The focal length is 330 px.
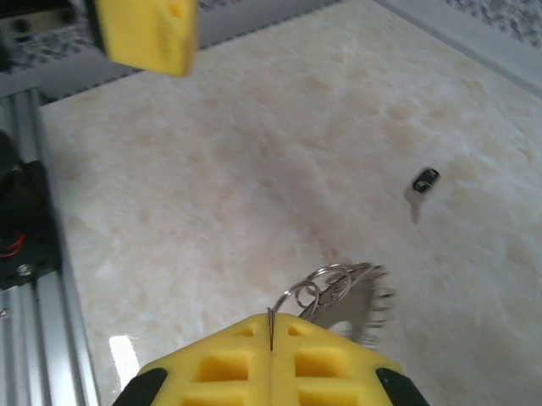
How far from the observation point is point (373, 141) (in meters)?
0.48

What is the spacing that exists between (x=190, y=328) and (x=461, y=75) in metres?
0.57

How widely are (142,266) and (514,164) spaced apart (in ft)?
1.63

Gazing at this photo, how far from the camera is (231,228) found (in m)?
0.41

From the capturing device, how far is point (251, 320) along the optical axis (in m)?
0.09

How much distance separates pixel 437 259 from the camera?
372mm

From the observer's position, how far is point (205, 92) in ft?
1.89

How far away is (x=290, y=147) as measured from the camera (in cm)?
48.6

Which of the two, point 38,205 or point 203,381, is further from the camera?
point 38,205

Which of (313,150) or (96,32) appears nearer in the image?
(96,32)

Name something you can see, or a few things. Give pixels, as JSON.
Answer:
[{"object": "keyring", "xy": [364, 296]}]

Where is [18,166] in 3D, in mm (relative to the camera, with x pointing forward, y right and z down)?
(375, -288, -46)

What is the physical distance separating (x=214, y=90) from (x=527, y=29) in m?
0.51

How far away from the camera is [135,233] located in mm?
418

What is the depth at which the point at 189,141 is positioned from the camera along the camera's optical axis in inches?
19.94

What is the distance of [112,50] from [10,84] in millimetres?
619

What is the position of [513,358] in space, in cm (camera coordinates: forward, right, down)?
(31.1, 22.9, 14.3)

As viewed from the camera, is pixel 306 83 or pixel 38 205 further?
pixel 306 83
